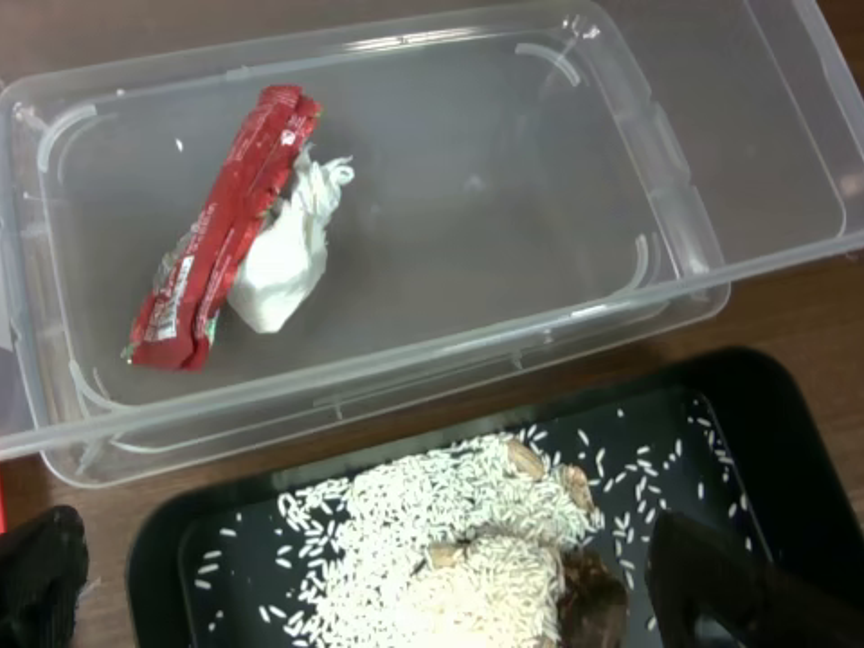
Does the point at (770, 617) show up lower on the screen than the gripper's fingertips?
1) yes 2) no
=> 1
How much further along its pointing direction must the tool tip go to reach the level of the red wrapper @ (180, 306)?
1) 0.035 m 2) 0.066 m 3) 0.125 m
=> 3
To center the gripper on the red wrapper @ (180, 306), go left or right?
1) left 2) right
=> 1
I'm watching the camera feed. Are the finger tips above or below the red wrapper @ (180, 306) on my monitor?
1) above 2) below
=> 2
